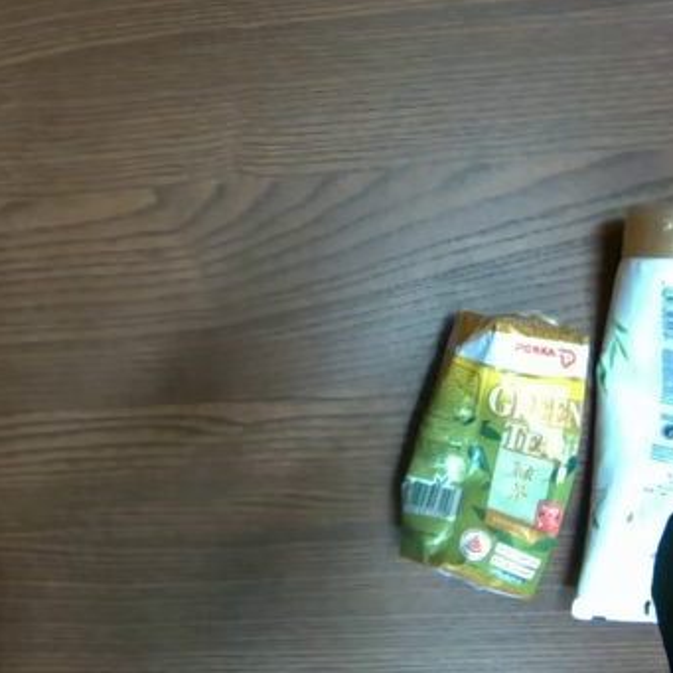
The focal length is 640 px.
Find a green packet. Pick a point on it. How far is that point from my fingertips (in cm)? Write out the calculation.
Where the fingertips would meet: at (301, 547), depth ≈ 9.5 cm
Green packet: at (500, 480), depth ≈ 31.3 cm
Forward = object depth − fingertip depth = 31.3 − 9.5 = 21.8 cm
Right of the fingertips ≈ 9.5 cm
Down from the fingertips ≈ 4.5 cm
Straight-line distance = √(forward² + right² + down²) = √(21.8² + 9.5² + 4.5²) = 24.2 cm
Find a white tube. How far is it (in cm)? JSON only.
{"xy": [664, 437], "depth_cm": 30.9}
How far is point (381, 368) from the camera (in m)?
0.353
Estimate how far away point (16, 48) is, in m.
0.375
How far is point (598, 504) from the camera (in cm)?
32.3
